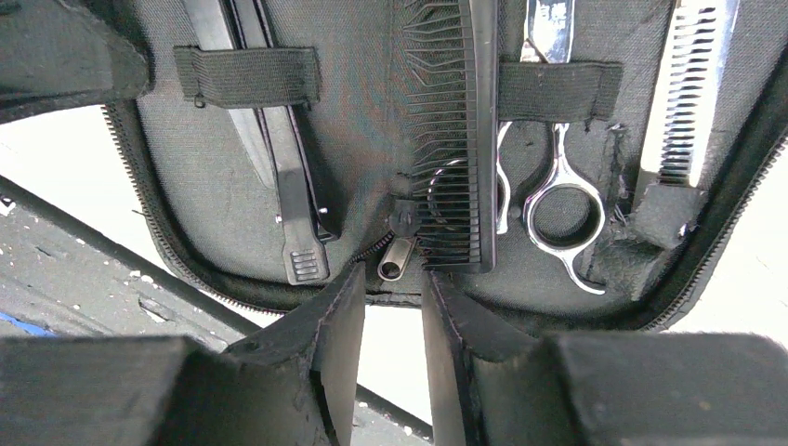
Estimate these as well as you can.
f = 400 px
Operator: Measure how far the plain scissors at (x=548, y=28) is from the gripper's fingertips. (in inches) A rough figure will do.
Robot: Close to 4 inches.
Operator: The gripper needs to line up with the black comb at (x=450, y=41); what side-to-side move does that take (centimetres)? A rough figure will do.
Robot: 2 centimetres to the right to line up with the black comb at (x=450, y=41).
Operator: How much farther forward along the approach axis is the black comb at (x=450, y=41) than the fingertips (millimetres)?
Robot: 26 millimetres.
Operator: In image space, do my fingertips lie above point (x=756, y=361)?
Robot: Yes.
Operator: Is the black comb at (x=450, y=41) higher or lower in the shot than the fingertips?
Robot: In the shot, the black comb at (x=450, y=41) appears higher than the fingertips.
